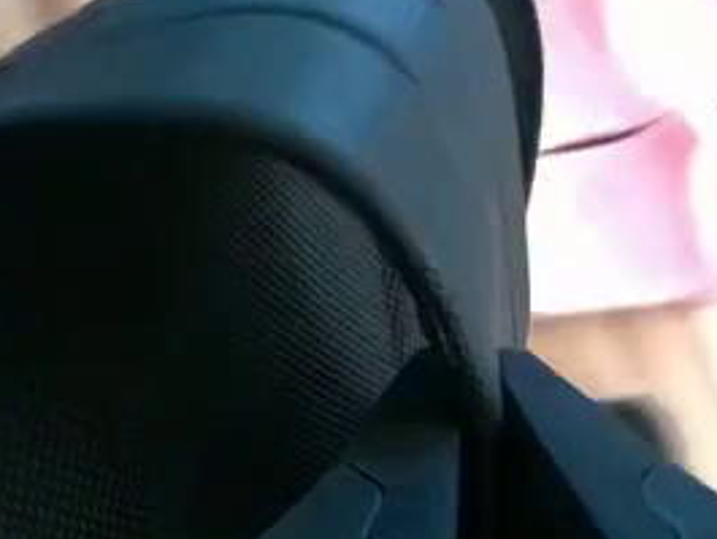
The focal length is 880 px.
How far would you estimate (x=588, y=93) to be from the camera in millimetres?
473

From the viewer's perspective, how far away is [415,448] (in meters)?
0.078

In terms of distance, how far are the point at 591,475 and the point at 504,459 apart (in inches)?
0.71

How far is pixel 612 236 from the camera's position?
1.484ft

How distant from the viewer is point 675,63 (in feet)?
1.617

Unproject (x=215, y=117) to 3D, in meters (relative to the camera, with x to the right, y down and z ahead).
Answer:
(-0.014, -0.015, 0.086)

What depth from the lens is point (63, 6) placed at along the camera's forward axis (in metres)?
0.409

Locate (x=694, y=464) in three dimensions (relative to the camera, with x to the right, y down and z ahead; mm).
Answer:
(179, 103, 461)

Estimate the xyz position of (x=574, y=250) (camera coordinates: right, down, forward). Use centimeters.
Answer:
(11.0, -1.0, 44.0)

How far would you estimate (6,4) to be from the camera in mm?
400

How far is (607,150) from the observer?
46.7 centimetres

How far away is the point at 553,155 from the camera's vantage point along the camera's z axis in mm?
449

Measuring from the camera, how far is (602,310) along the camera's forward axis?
1.532 ft
